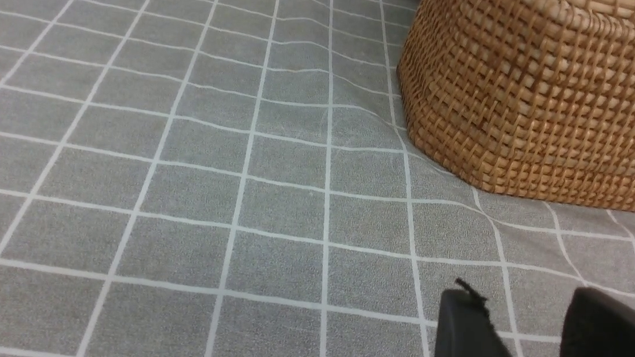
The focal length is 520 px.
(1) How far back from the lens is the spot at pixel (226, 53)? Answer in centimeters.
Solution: Approximately 37.7 centimeters.
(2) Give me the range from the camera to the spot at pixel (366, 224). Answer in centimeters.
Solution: Maybe 28.5 centimeters.
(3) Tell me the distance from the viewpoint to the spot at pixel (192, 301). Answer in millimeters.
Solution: 228 millimeters, roughly.
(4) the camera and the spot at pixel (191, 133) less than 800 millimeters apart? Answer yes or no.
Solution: yes
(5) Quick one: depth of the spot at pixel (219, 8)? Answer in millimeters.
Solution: Roughly 422 millimeters from the viewpoint.
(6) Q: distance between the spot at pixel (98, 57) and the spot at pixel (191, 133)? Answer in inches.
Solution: About 3.6 inches, straight-line.
